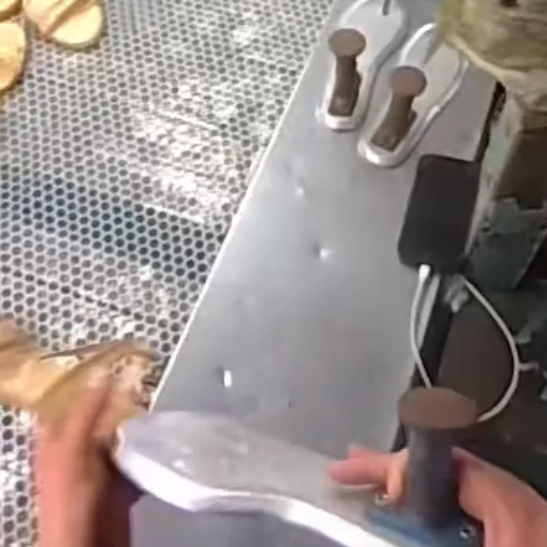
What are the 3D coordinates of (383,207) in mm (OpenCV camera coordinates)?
(126, -76, 947)

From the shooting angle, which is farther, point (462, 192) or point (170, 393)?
point (462, 192)

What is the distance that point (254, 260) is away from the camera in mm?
925

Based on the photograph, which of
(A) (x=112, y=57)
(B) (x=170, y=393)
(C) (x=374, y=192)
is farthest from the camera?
(A) (x=112, y=57)

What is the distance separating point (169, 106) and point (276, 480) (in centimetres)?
65.5

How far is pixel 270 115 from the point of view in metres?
1.05

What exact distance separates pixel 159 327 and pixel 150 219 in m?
0.14

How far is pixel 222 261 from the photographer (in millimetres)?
926

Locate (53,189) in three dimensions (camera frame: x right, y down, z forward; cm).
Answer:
(-27.1, -10.3, 101.4)

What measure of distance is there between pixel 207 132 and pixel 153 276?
21.0 centimetres

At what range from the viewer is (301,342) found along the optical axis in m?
0.89

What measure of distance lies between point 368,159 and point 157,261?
0.28 metres

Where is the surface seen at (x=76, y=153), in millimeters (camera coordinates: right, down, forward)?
(-249, -153, 1041)

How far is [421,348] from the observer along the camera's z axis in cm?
88.3

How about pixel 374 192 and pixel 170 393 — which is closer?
pixel 170 393

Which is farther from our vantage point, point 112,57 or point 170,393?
point 112,57

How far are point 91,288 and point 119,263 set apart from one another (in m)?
0.04

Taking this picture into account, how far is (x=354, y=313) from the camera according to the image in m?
0.90

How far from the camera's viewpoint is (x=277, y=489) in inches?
20.87

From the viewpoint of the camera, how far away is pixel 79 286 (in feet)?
3.13

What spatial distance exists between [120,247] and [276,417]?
0.936 feet

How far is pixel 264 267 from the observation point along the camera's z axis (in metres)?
0.92

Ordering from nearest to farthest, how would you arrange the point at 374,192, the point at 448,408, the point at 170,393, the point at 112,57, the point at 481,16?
the point at 448,408 → the point at 481,16 → the point at 170,393 → the point at 374,192 → the point at 112,57
